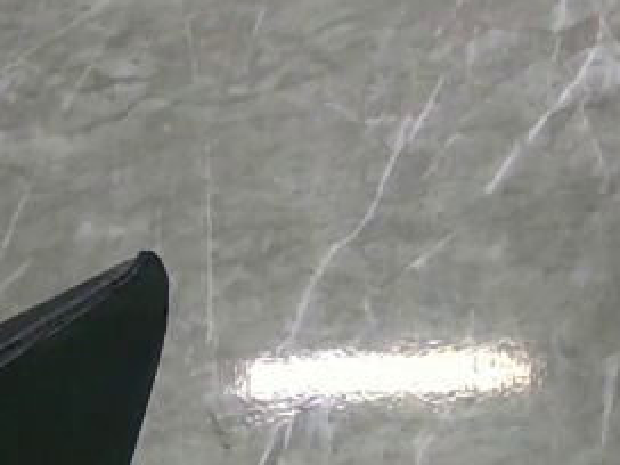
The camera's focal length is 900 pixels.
Looking through the camera, the spot at [258, 290] is about 38.7 centimeters away.
The image puts the spot at [306, 67] at a depth of 40.9 centimeters.
Straight-line distance, the spot at [598, 35] to the spot at [274, 377]: 20.3 centimeters.
The spot at [274, 377] appears at a camera distance of 37.6 centimeters.
The camera's distance to the spot at [347, 429] comes out to 36.3 centimeters.
